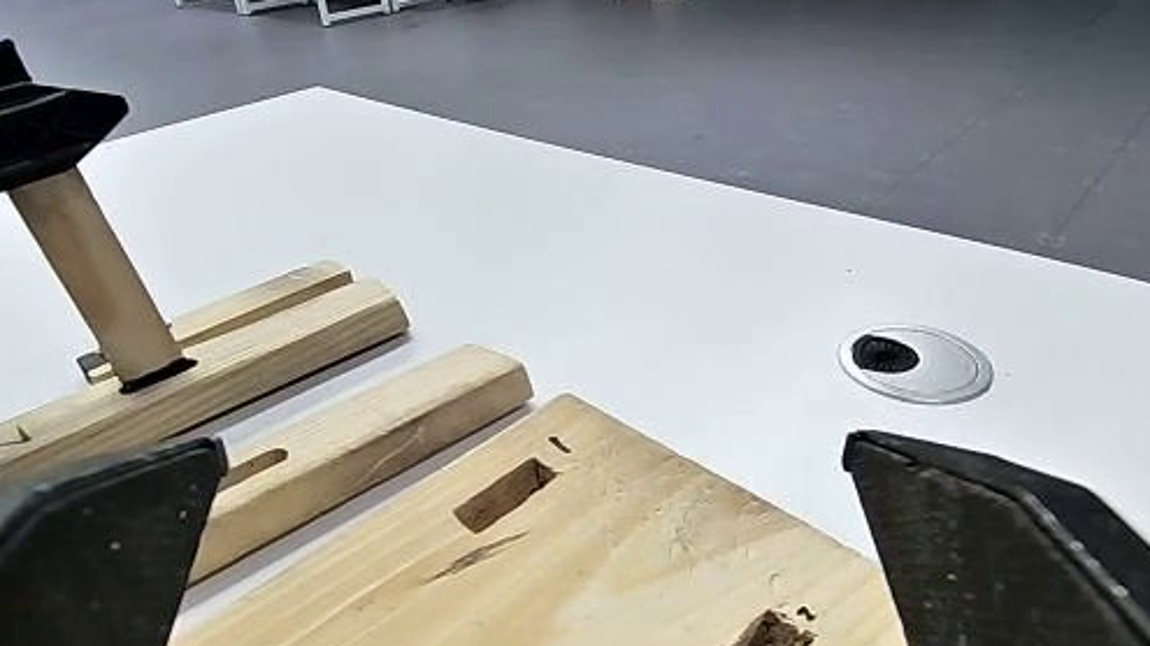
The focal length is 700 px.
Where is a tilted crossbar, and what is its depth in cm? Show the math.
Location: (101, 273)
Endpoints: (70, 295), (130, 260)
Size in the image = √((130 − 70)² + (295 − 260)²) = 69 px
True size ≈ 2.5 cm
Distance = focal length × true size ÷ size in the image = 700 × 2.5 ÷ 69 = 25.4 cm
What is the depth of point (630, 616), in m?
0.181
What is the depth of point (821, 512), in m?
0.238
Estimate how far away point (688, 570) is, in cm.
19.1
